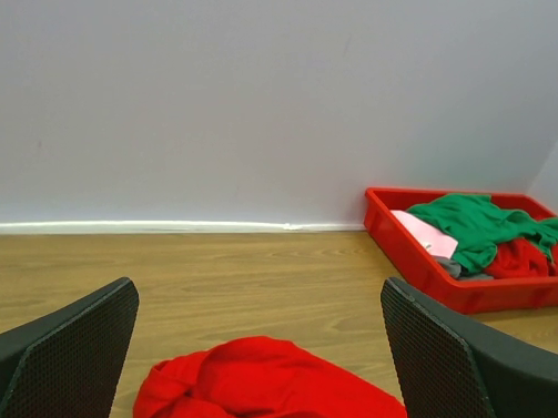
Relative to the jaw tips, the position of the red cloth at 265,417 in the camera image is lower.
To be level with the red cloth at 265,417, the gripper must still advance 0.06 meters.
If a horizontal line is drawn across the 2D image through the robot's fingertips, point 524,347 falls below it.
